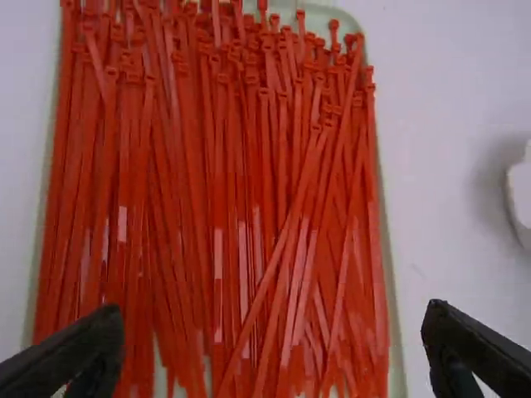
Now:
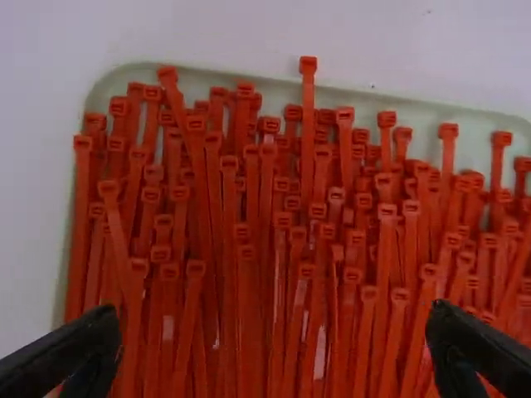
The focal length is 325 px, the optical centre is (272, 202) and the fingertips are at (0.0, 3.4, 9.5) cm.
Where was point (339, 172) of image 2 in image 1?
[237, 34]
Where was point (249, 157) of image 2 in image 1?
[180, 20]
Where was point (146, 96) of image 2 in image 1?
out of view
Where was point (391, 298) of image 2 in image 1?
[278, 96]
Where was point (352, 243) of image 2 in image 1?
[249, 64]
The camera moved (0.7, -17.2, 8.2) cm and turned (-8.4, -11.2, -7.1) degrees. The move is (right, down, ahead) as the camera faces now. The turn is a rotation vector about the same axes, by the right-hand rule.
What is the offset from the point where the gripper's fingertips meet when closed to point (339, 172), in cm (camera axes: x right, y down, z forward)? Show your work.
In image 1: (237, 34)
Lens distortion: small
Without the rotation = (237, 34) rotated by (8.4, 11.2, 7.1) degrees = (327, -32)
Parallax in y = -32 - 172 = -204 px
Pixels from centre = -32 - 202 = -234 px
Depth = (focal length × move down - pixels from centre × move ahead) / parallax = (325 × (-17.2) - (-234) × 8.2) / (-204) = (-5590 - (-1918.8)) / (-204) = -3671.2 / (-204) = 18.0 cm
Right of the camera = (x - centre x) × depth / focal length = (339 - 272) × 18.0 / 325 = 3.7 cm
Down from the camera = (y - centre y) × depth / focal length = (172 - 202) × 18.0 / 325 = -1.7 cm
From the fingertips = (right, down, depth) - fingertips = (3.7, -1.7, 18.0) - (0.0, 3.4, 9.5) = (3.7, -5.1, 8.5) cm
Between the fingers? no
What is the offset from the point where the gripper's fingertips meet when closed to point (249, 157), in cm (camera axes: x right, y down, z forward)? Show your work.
In image 1: (180, 20)
Lens distortion: small
Without the rotation = (180, 20) rotated by (8.4, 11.2, 7.1) degrees = (268, -49)
Parallax in y = -49 - 157 = -206 px
Pixels from centre = -49 - 202 = -251 px
Depth = (focal length × move down - pixels from centre × move ahead) / parallax = (325 × (-17.2) - (-251) × 8.2) / (-206) = (-5590 - (-2058.2)) / (-206) = -3531.8 / (-206) = 17.1 cm
Right of the camera = (x - centre x) × depth / focal length = (249 - 272) × 17.1 / 325 = -1.2 cm
Down from the camera = (y - centre y) × depth / focal length = (157 - 202) × 17.1 / 325 = -2.4 cm
From the fingertips = (right, down, depth) - fingertips = (-1.2, -2.4, 17.1) - (0.0, 3.4, 9.5) = (-1.2, -5.8, 7.6) cm
Between the fingers? no
